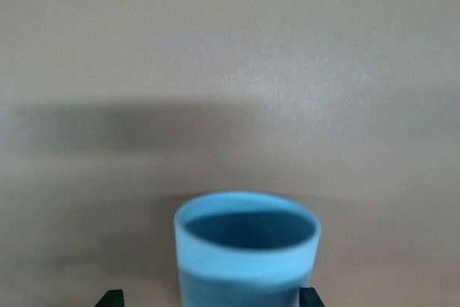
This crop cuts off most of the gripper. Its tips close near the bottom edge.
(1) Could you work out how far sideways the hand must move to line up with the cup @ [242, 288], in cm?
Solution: right by 1.6 cm
